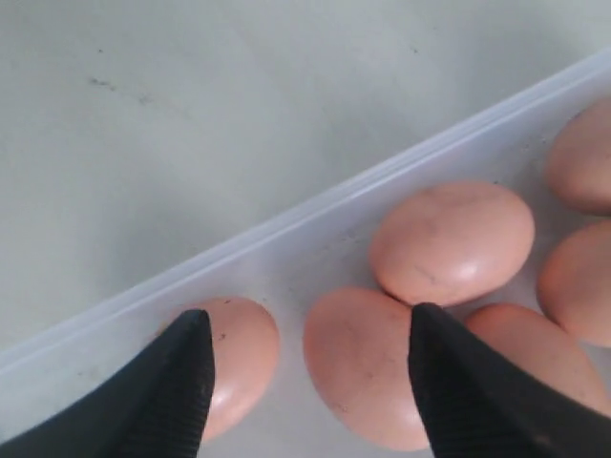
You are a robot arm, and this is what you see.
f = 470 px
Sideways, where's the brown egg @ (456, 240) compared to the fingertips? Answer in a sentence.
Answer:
Taken left-right from the claw, the brown egg @ (456, 240) is located 1.9 inches to the right.
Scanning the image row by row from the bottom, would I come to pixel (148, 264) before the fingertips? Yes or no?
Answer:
No.
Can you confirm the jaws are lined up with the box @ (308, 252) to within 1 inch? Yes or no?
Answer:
Yes.
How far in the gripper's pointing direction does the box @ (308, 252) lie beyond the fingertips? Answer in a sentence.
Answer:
Only counting the approach direction, the box @ (308, 252) is forward of the fingertip plane by 3.3 inches.
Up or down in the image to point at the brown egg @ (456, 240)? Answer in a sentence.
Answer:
Pointing the TCP at the brown egg @ (456, 240) means moving it in the image up.
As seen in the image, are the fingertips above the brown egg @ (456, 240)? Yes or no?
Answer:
No.
